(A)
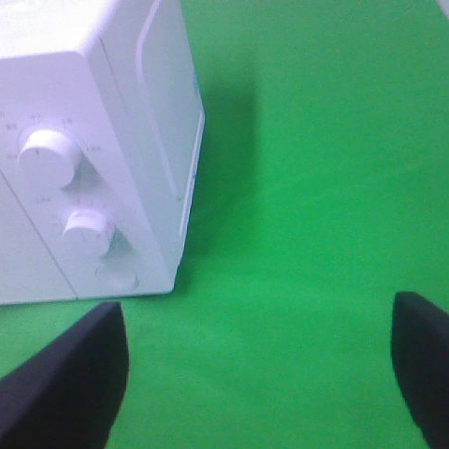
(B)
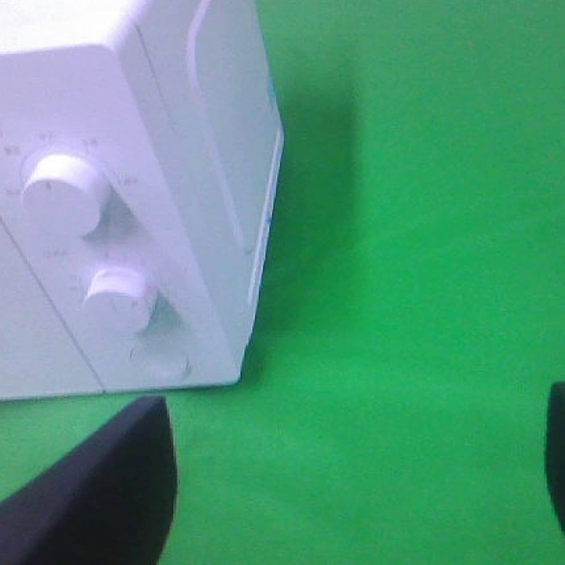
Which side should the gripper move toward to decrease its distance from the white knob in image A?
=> Left.
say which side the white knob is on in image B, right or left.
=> Left.
